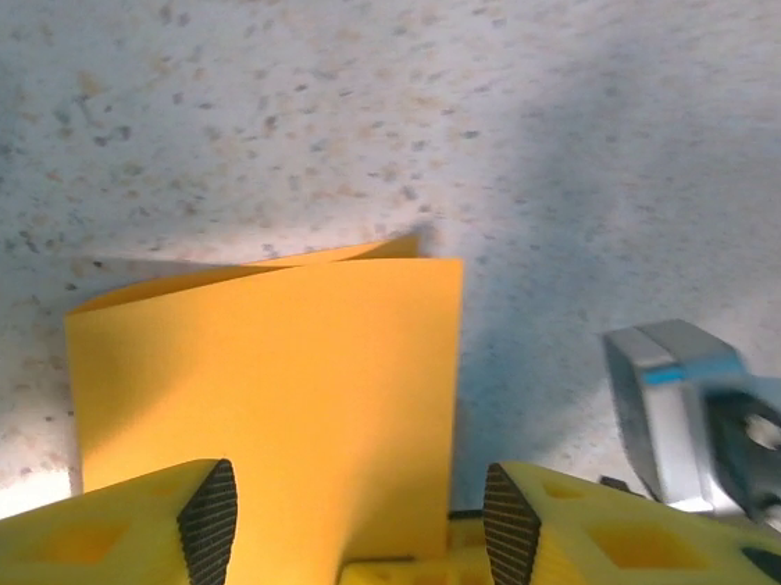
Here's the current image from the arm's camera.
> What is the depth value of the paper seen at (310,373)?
about 0.138 m
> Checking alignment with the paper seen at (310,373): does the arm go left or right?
left
